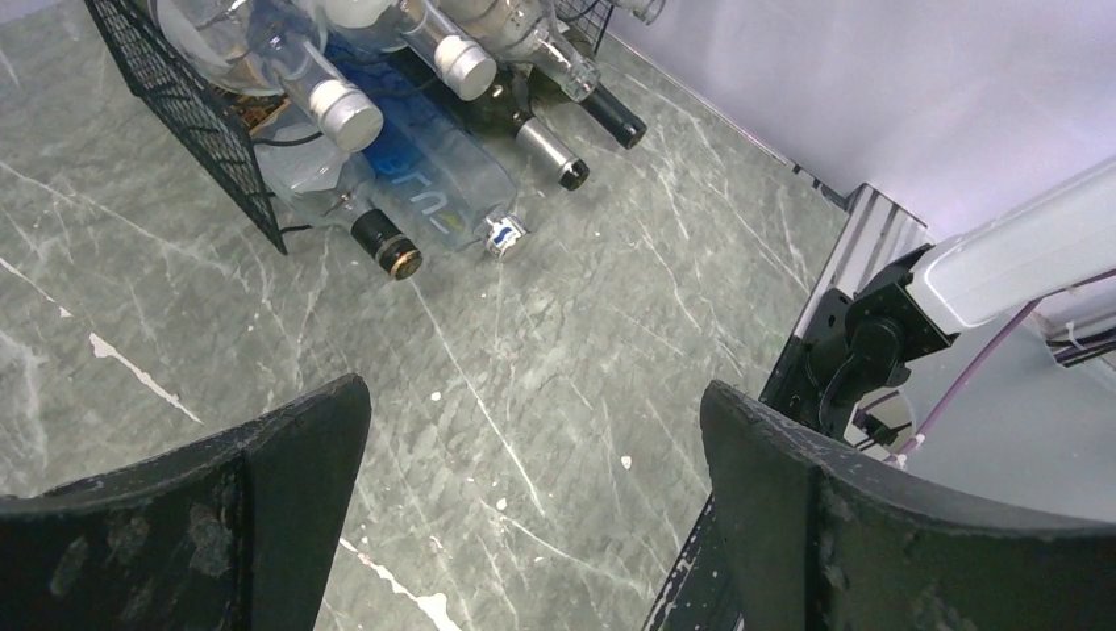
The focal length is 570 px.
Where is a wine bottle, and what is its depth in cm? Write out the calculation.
Pixel: (319, 176)
Endpoints: (317, 226), (365, 161)
Span in the image = √((365 − 317)² + (226 − 161)²) = 81 px
Real span ≈ 6.2 cm
Distance = focal length × real span ÷ span in the image = 570 × 6.2 ÷ 81 = 43.6 cm
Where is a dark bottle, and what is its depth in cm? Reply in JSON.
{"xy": [498, 115], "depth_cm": 50.7}
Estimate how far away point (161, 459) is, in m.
0.088
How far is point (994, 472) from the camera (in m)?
0.555
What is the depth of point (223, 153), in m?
0.429
